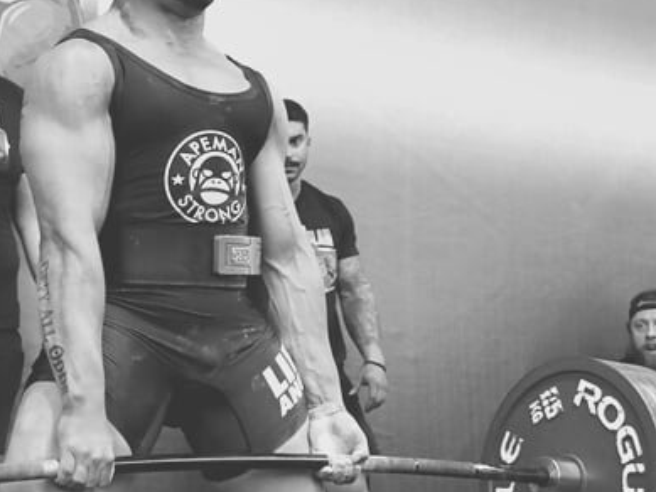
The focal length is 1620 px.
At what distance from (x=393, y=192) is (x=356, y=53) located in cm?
42

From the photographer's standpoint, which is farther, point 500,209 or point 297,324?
point 500,209

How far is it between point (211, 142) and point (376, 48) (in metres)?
2.50

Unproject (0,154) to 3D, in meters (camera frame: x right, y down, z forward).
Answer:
(-0.73, -0.21, 3.60)

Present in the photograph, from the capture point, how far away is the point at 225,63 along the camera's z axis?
8.21 ft

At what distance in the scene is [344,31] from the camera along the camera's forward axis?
4764 millimetres

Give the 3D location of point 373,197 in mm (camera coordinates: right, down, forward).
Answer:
(132, -140, 4791)

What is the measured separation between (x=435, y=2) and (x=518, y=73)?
0.40 metres

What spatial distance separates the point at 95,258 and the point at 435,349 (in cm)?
277

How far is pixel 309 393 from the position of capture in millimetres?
2474

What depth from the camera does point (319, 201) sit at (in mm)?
4405

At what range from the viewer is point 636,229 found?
5575mm

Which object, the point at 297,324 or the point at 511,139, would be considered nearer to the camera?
the point at 297,324

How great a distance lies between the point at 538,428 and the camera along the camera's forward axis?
2.90 meters

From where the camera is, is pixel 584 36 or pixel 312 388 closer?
pixel 312 388

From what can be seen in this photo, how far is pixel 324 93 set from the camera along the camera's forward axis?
185 inches

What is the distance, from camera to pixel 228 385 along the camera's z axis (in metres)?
2.38

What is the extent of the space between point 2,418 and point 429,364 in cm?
170

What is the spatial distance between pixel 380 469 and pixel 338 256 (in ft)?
6.41

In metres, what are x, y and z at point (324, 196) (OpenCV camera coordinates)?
(-0.01, -0.14, 4.45)

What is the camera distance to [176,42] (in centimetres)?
245
